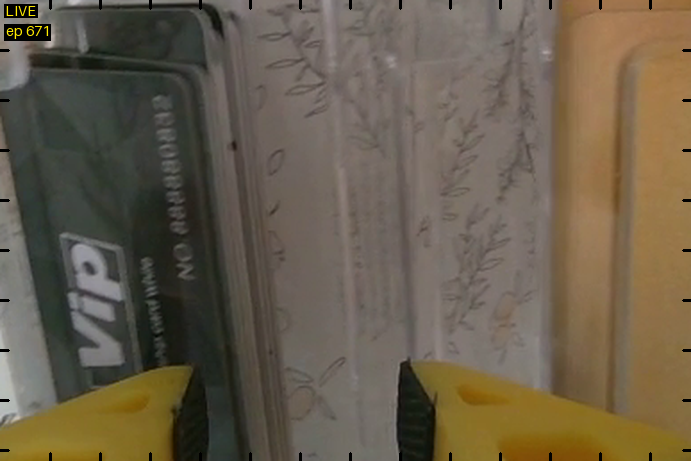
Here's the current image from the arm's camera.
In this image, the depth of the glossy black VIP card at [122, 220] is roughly 10.6cm.
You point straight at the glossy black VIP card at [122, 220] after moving 2.7cm left and 1.4cm up.
